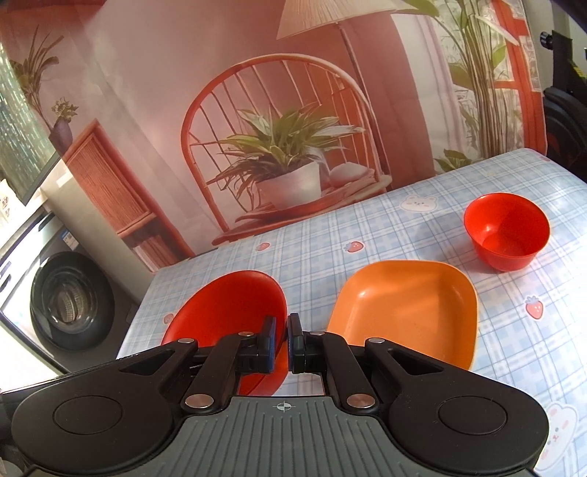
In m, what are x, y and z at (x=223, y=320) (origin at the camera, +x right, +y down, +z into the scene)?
(-0.041, 0.046, 0.189)

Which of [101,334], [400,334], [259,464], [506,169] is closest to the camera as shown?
[259,464]

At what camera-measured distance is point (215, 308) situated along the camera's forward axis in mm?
192

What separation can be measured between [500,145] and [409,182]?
27.6 cm

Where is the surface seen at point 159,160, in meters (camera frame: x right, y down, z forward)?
(-0.276, -0.217, 0.555)

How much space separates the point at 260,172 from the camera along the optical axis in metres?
0.574

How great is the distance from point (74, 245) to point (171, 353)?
1.489m

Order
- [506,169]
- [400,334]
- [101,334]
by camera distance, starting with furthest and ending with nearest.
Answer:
[101,334] → [506,169] → [400,334]

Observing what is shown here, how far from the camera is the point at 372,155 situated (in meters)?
0.547

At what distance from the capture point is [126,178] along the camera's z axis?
580mm

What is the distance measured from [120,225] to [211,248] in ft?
0.896

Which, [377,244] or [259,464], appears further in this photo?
[377,244]

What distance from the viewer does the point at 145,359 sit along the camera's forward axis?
0.075m

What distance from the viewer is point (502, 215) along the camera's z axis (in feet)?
0.893

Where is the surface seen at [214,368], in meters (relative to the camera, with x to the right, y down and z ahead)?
(-0.019, 0.032, 0.071)

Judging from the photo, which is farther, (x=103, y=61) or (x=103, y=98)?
(x=103, y=98)

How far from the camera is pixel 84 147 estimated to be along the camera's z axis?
0.514m

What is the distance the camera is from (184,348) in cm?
8.5

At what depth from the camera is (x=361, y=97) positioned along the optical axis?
45.7cm

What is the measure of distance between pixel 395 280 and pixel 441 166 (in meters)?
0.430

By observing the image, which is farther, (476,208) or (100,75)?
(100,75)

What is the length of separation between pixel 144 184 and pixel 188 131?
0.182 m

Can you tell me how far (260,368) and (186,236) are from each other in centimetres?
65.5
